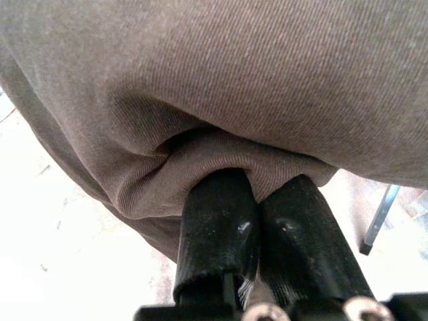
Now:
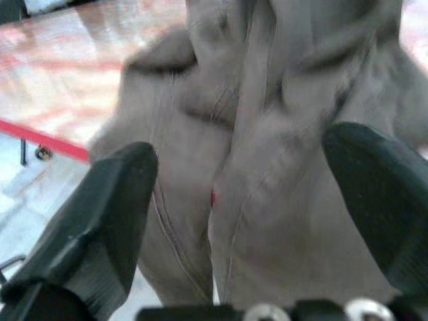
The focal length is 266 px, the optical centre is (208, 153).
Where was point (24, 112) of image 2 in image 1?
out of view
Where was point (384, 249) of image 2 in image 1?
on the gripper
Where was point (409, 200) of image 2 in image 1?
on the gripper
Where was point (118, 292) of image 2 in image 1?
on the gripper
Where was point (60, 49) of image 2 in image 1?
out of view
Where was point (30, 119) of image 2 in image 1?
out of view
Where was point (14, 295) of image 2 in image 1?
on the gripper
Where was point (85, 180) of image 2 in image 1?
on the gripper
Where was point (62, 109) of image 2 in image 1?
out of view
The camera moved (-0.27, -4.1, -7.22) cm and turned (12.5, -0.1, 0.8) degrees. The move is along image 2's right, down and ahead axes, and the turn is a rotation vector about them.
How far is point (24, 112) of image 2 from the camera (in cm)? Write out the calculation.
In image 1: out of view, so can't triangulate
Depth ≈ 24.8 cm
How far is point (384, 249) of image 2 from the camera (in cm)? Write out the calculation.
In image 1: it moves with the camera, so can't triangulate
Depth ≈ 7.2 cm
